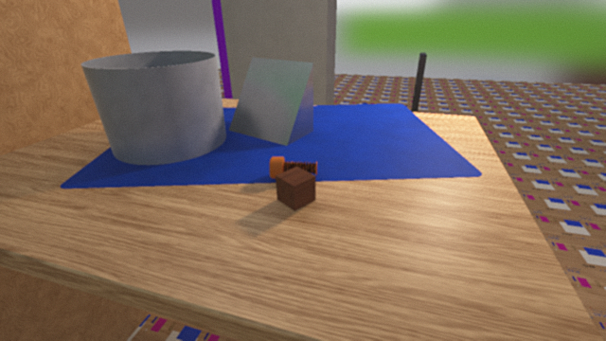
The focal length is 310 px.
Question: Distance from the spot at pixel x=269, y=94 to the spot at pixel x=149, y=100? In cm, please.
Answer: 21.7

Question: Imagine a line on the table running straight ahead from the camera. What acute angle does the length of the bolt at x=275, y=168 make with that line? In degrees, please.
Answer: 86

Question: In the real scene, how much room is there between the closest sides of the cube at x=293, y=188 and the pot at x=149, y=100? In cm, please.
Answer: 19.2

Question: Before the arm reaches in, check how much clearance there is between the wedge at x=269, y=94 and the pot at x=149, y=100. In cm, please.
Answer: 1.0

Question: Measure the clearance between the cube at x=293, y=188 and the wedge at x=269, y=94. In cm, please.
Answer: 15.0

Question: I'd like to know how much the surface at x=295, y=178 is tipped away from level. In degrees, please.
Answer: 1

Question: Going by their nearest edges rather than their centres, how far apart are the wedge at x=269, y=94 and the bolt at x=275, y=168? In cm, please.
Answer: 10.0

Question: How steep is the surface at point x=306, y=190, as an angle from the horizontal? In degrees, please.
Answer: 90

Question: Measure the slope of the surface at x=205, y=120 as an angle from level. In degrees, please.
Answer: 89

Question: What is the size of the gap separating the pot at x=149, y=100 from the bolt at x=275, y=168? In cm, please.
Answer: 13.8

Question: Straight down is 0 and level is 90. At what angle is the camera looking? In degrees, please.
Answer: 62

